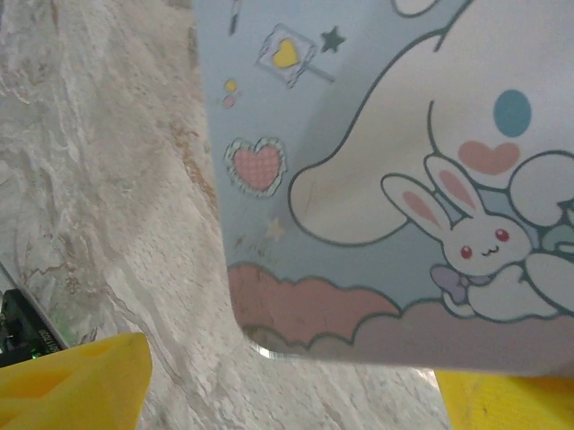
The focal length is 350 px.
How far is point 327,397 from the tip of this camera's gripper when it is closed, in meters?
0.091

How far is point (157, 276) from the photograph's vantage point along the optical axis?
0.234m

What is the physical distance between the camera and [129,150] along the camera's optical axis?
0.813 ft

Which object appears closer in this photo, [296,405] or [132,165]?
[296,405]

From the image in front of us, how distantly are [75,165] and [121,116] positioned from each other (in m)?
0.075

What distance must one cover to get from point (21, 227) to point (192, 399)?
0.273m

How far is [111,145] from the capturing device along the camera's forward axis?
26.0cm

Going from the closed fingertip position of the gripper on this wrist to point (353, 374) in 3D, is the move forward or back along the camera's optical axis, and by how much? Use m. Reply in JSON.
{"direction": "forward", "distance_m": 0.065}

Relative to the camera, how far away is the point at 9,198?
36.9cm

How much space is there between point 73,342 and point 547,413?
0.345 meters

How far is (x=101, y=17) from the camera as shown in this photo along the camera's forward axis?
26.3 cm

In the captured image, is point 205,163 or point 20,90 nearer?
point 205,163

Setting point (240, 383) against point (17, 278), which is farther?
point (17, 278)

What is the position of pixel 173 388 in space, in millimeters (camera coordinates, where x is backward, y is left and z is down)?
(-229, 75, 114)

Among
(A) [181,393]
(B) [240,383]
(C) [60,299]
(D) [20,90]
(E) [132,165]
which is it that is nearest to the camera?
(B) [240,383]

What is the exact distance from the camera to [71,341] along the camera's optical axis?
0.991 ft

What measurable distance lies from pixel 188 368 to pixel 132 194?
0.124 metres

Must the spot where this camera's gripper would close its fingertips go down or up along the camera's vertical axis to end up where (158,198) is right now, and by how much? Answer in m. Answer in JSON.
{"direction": "up", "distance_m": 0.047}

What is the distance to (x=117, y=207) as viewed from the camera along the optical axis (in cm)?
25.8

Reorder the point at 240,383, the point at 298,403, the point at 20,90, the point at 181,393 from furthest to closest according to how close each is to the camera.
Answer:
the point at 20,90 → the point at 181,393 → the point at 240,383 → the point at 298,403

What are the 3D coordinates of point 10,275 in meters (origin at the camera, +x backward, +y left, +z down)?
(-0.372, 0.298, 0.064)

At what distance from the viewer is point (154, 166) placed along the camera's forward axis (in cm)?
23.3

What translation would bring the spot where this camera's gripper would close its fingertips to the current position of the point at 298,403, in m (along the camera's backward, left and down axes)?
(-0.082, -0.004, 0.060)

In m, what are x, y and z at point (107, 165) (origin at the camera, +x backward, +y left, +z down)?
(-0.264, 0.137, -0.038)

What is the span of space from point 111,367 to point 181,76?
0.611 ft

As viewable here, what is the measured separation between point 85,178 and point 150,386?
16.9 centimetres

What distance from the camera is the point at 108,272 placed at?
26.7 centimetres
